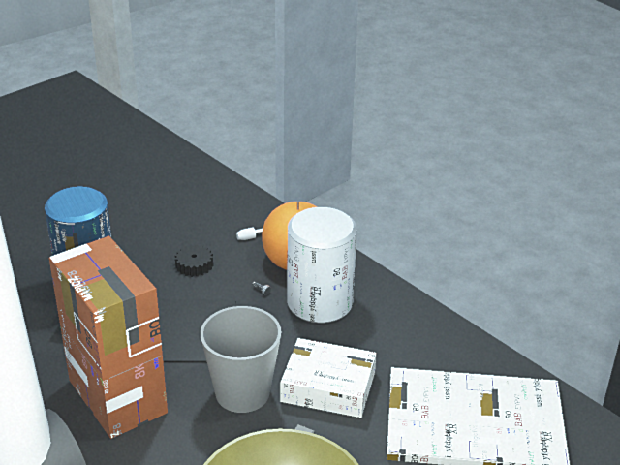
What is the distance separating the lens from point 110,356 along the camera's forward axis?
934mm

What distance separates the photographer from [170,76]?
3630mm

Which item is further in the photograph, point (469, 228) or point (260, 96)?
point (260, 96)

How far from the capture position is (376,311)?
115.0 centimetres

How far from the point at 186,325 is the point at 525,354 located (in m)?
1.53

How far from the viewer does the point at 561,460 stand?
96.5 centimetres

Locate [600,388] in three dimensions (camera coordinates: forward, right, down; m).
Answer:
(2.399, 0.679, 0.366)

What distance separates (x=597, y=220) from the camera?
2954 mm

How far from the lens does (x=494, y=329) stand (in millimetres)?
2562

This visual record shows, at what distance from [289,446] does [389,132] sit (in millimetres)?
2467

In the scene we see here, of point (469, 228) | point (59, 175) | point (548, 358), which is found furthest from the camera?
point (469, 228)

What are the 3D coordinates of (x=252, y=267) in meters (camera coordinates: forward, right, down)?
(1.210, -0.068, 0.042)

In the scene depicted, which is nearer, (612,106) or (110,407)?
(110,407)

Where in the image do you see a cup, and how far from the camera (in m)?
(241, 340), 1.042 m

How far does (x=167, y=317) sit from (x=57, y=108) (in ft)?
1.68

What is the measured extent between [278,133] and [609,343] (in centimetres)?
103.0

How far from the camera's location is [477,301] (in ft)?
8.69

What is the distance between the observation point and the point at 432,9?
4.13 meters
